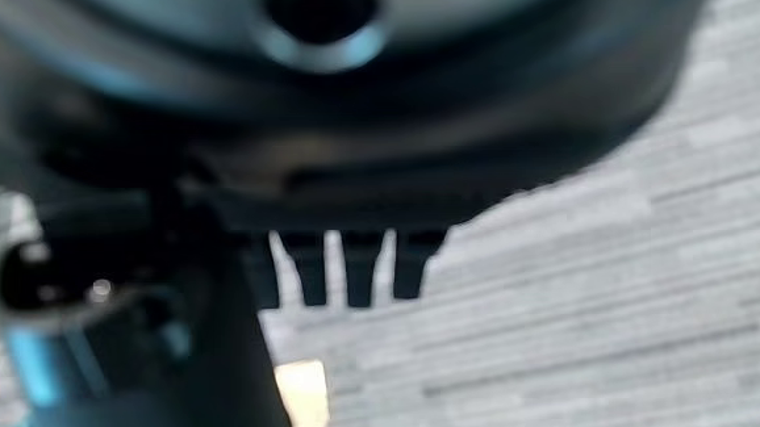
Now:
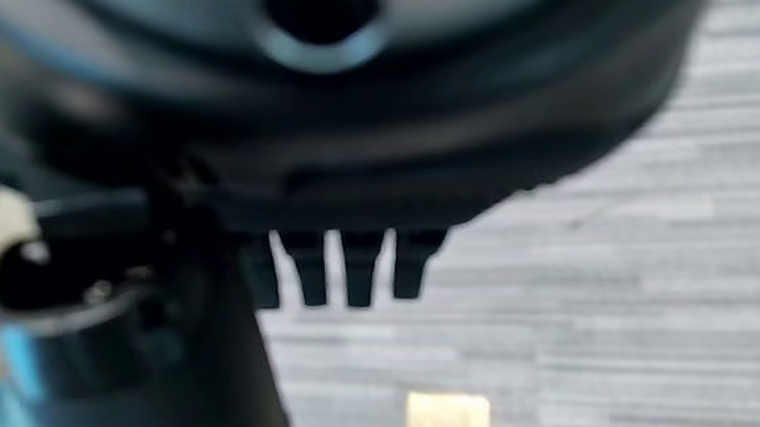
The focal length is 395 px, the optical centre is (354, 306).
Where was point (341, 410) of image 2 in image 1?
hidden
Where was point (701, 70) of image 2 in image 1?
hidden
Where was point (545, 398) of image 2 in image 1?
[364, 348]
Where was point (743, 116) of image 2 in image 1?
hidden
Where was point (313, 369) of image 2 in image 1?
hidden
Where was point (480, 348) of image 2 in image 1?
[312, 320]
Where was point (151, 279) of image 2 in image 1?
on the gripper
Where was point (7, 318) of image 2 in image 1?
on the gripper
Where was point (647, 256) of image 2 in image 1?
hidden
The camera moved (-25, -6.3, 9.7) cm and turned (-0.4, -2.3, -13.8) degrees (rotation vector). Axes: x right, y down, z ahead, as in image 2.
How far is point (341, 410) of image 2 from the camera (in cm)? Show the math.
Same point in image 1: hidden, so can't triangulate
Depth ≈ 65.9 cm
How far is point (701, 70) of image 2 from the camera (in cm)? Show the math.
Same point in image 1: hidden, so can't triangulate
Depth ≈ 64.1 cm
